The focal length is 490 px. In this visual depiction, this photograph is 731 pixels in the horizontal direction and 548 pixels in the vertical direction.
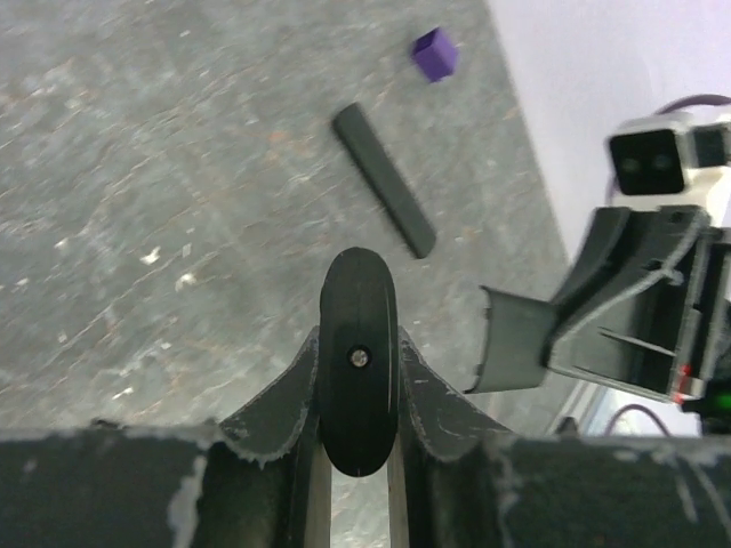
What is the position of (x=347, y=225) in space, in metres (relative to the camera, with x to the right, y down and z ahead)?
(-0.015, -0.040, 0.408)

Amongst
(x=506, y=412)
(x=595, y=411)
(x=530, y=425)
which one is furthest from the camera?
(x=595, y=411)

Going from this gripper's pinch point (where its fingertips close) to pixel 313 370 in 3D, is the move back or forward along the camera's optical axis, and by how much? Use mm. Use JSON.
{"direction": "back", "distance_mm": 42}

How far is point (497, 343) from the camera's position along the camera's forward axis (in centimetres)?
17.6

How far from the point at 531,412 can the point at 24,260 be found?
52.8 cm

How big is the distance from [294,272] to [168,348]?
0.351 feet

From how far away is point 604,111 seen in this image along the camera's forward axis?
68.5 cm

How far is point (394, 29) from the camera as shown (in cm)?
50.9

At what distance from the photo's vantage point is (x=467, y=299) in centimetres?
52.3

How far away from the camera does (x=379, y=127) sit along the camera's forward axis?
46.1 centimetres

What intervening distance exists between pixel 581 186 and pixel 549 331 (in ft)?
1.958

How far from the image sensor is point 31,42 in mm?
257

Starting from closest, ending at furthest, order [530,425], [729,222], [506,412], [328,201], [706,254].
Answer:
1. [706,254]
2. [328,201]
3. [506,412]
4. [530,425]
5. [729,222]

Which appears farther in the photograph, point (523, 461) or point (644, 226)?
point (644, 226)

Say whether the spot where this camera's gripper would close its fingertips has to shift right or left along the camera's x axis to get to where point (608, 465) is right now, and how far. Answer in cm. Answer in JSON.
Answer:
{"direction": "right", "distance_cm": 1.8}

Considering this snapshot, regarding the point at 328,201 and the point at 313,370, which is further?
the point at 328,201

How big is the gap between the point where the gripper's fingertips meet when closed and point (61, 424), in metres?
0.181

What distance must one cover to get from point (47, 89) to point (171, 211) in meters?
0.088

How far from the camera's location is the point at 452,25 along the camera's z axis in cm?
60.4

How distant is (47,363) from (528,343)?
224mm

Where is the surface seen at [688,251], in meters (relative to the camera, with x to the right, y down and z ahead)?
(0.162, -0.011, 0.245)

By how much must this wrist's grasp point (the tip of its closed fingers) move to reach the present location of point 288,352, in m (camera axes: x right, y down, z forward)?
(-0.052, 0.035, 0.195)

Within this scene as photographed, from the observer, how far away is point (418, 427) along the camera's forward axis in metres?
0.077

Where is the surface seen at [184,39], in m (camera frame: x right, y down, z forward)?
(-0.119, -0.155, 0.325)

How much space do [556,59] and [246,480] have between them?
78.3 centimetres

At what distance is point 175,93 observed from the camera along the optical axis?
313 millimetres

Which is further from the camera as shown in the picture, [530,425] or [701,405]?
[530,425]
